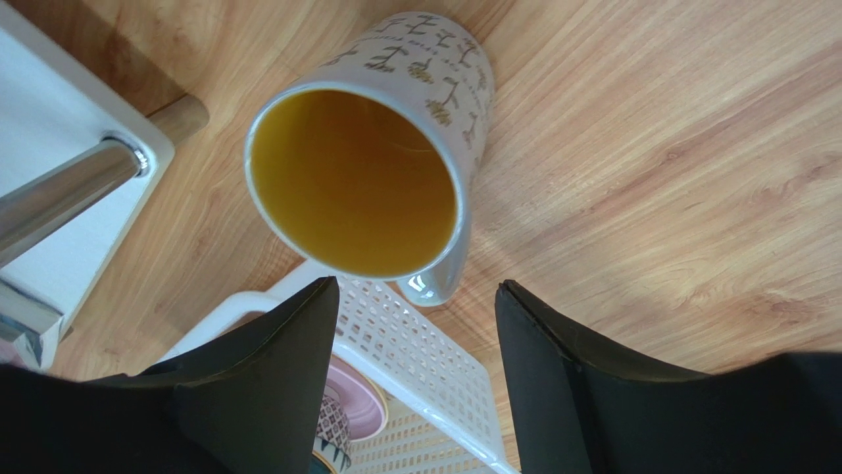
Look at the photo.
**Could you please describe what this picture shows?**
A dark two-fingered gripper is above a wood-grain surface with a patterned mug that is yellow inside, beside a white basket holding some items and a white object with a metal tube.

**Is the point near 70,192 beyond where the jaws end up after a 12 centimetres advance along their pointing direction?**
nope

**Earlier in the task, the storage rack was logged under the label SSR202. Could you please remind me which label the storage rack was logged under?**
SSR202

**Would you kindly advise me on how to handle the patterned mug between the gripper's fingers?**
Grip it gently but firmly and avoid knocking it against the nearby basket, as it could chip or break.

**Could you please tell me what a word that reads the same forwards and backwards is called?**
A palindrome

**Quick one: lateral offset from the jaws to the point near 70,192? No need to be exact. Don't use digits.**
eighteen centimetres to the left

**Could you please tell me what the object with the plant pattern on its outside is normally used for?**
It is a mug, normally used for drinking beverages such as tea or coffee.

